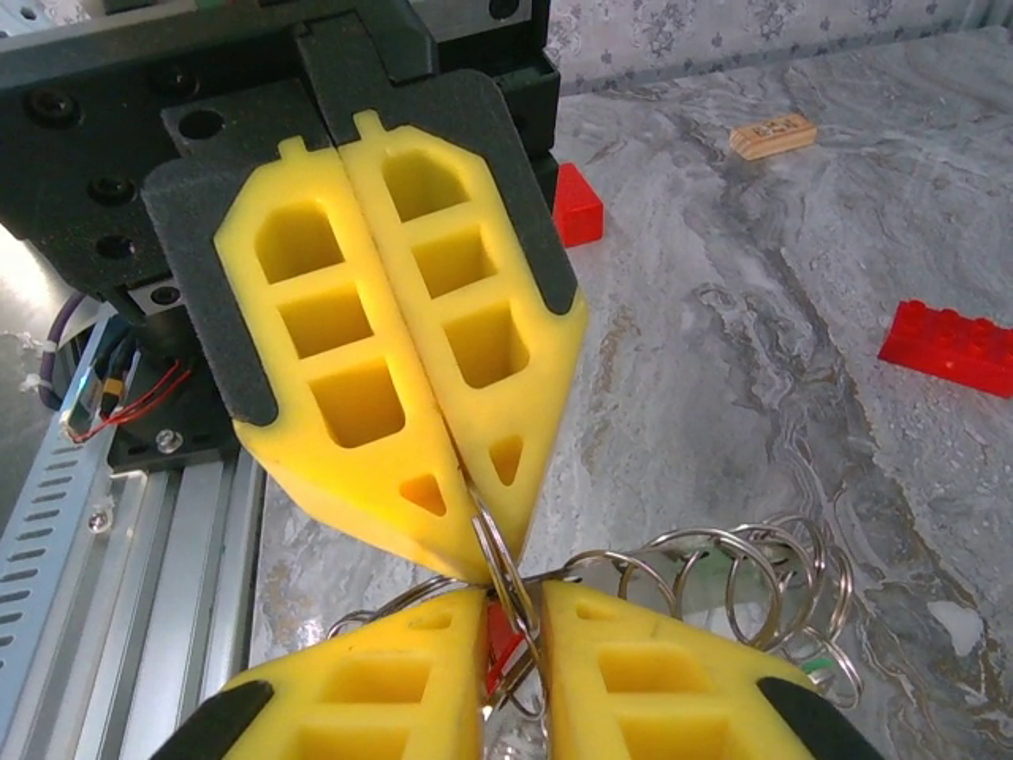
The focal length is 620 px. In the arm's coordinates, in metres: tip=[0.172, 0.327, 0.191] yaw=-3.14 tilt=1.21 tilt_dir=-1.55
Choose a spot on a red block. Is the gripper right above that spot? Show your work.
Red block: at (944, 344)
Where the gripper would land: (515, 614)
Error right in the picture ~ 0.219 m
Error up in the picture ~ 0.196 m
Picture right, in the arm's axes = (cos(yaw), sin(yaw)) = (cos(-3.14), sin(-3.14)) = (-1.000, -0.002)
Picture up, in the arm's axes = (-sin(yaw), cos(yaw)) = (0.002, -1.000)
Move = error right * picture right + error up * picture up = 0.219 * (-1.000, -0.002) + 0.196 * (0.002, -1.000) = (-0.219, -0.196) m
Goal = tip + move = (0.172, 0.327) + (-0.219, -0.196) = (-0.047, 0.131) m
Length of the move = sqrt((-0.219)**2 + (-0.196)**2) = 0.294 m
Lined up (within 0.02 m)? 0.294 >= 0.02, so no
